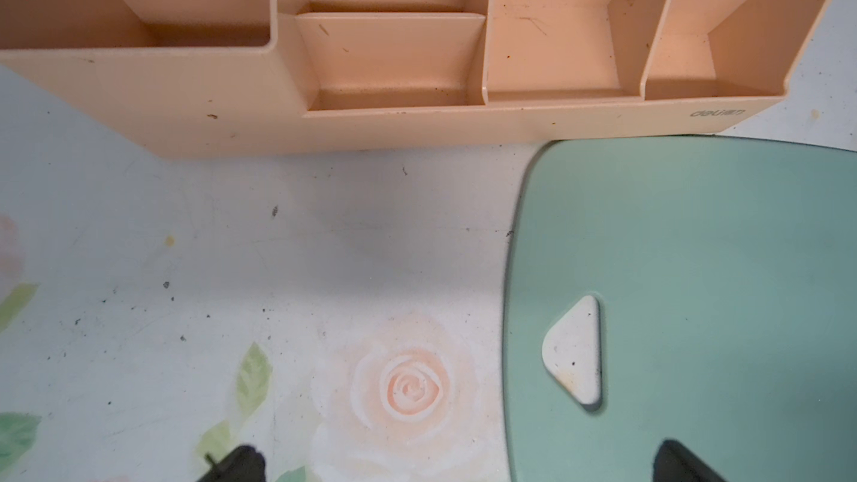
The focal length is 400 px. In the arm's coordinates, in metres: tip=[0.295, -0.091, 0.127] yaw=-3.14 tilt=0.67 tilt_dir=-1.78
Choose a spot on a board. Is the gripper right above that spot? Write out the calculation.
Board: pixel (766, 284)
Spot straight below the gripper: (425, 356)
Error right in the picture ~ 0.206 m
Error up in the picture ~ 0.035 m
Picture right, in the arm's axes = (cos(yaw), sin(yaw)) = (cos(-3.14), sin(-3.14)) = (-1.000, -0.002)
Picture up, in the arm's axes = (-sin(yaw), cos(yaw)) = (0.002, -1.000)
Move = error right * picture right + error up * picture up = 0.206 * (-1.000, -0.002) + 0.035 * (0.002, -1.000) = (-0.206, -0.035) m
Target = tip + move = (0.295, -0.091) + (-0.206, -0.035) = (0.089, -0.126) m
Distance to move = sqrt((-0.206)**2 + (-0.035)**2) = 0.209 m
Lined up (within 0.02 m)? 0.209 >= 0.02, so no
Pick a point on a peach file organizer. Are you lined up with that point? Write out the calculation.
Peach file organizer: pixel (392, 23)
Spot straight below the gripper: (425, 356)
Error right in the picture ~ -0.020 m
Error up in the picture ~ 0.134 m
Picture right, in the arm's axes = (cos(yaw), sin(yaw)) = (cos(-3.14), sin(-3.14)) = (-1.000, -0.002)
Picture up, in the arm's axes = (-sin(yaw), cos(yaw)) = (0.002, -1.000)
Move = error right * picture right + error up * picture up = -0.020 * (-1.000, -0.002) + 0.134 * (0.002, -1.000) = (0.020, -0.134) m
Target = tip + move = (0.295, -0.091) + (0.020, -0.134) = (0.315, -0.225) m
Distance to move = sqrt(0.020**2 + (-0.134)**2) = 0.135 m
Lined up (within 0.02 m)? 0.135 >= 0.02, so no
